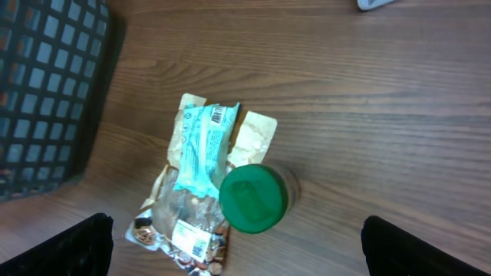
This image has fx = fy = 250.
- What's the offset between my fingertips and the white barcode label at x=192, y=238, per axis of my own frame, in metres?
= 0.065 left, 0.175 down, 0.159 forward
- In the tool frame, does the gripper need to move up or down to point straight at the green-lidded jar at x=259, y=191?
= down
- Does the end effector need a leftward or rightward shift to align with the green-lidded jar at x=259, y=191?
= right
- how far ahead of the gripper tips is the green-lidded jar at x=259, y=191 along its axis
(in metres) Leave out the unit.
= 0.121
